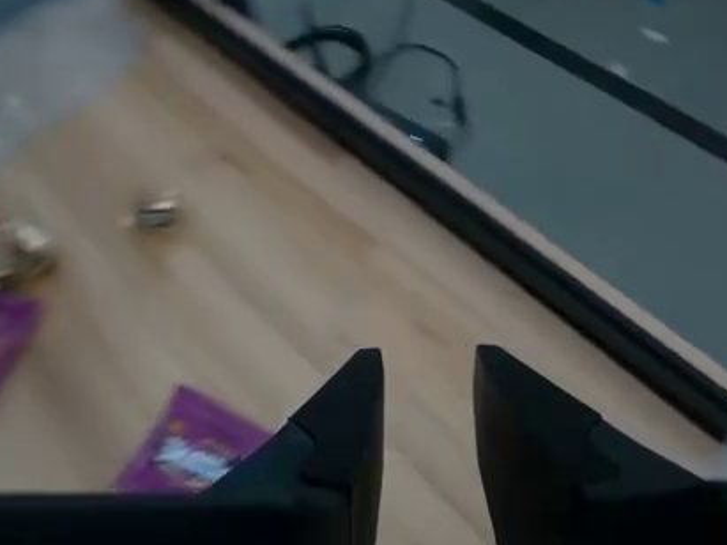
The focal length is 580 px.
Q1. How far is point <313, 122> from where the picture was taken in m? Just the number.
A1. 0.455

Q2. What's the camera depth reading for point <91, 253> in m? Just the number.
A2. 0.414

Q3. Tell me which of point <62, 374> and point <528, 482> sits nearer to the lens.
A3. point <528, 482>

Q4. Say how much deeper point <715, 328> sits than point <22, 114>. (in m) Just the number.
A4. 0.738

